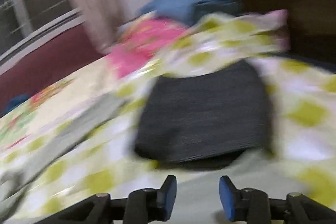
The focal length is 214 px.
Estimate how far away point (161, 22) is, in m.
0.75
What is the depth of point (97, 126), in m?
0.49
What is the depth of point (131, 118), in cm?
45.5
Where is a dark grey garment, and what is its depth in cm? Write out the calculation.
Pixel: (204, 120)
Edge pixels: (135, 133), (270, 106)
Size in pixels = sqrt((270 - 135)^2 + (133 - 106)^2) = 138 px
Actual size ≈ 20.4 cm
Distance from the camera = focal length * actual size / size in pixels = 214 * 20.4 / 138 = 31.6 cm
